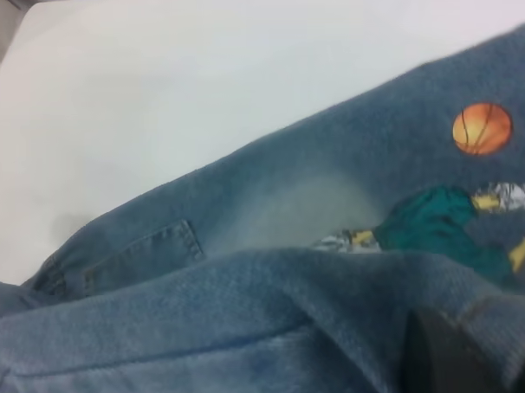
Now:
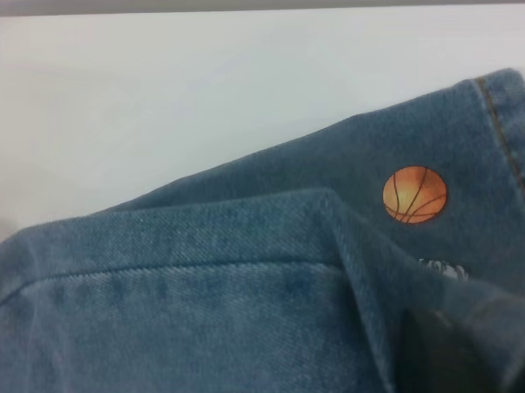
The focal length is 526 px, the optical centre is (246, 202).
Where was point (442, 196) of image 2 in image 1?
[507, 128]
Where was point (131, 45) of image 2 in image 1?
[206, 12]
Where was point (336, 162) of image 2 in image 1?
[407, 105]
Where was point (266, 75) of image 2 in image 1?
[337, 31]
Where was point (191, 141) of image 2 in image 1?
[268, 96]
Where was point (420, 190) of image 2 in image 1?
[487, 124]
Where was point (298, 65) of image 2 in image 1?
[368, 19]
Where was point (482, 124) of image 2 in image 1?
out of view
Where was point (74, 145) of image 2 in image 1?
[157, 107]
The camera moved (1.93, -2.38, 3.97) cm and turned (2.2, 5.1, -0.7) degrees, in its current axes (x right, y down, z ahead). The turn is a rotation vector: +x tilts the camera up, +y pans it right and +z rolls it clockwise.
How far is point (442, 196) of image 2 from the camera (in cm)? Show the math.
In image 1: (507, 128)
Lens distortion: small
Without the rotation = (507, 128) rotated by (-2.2, -5.1, 0.7) degrees = (451, 154)
Shift in y = 154 - 196 = -42 px
Pixels from centre = 154 - 202 = -48 px
Depth = (focal length * move down - pixels from centre * move ahead) / shift = (526 * (-2.38) - (-48) * 3.97) / (-42) = (-1251.88 - (-190.56)) / (-42) = -1061.32 / (-42) = 25.3 cm
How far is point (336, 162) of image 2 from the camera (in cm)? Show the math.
In image 1: (407, 105)
Lens distortion: small
Without the rotation = (407, 105) rotated by (-2.2, -5.1, 0.7) degrees = (357, 129)
Shift in y = 129 - 162 = -33 px
Pixels from centre = 129 - 202 = -73 px
Depth = (focal length * move down - pixels from centre * move ahead) / shift = (526 * (-2.38) - (-73) * 3.97) / (-33) = (-1251.88 - (-289.81)) / (-33) = -962.07 / (-33) = 29.2 cm
